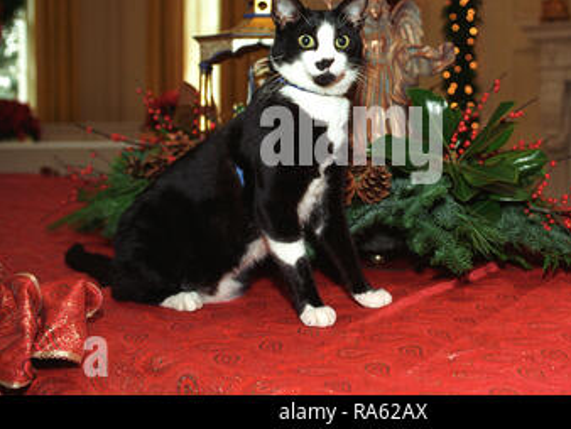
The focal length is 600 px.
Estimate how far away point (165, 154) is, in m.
1.245
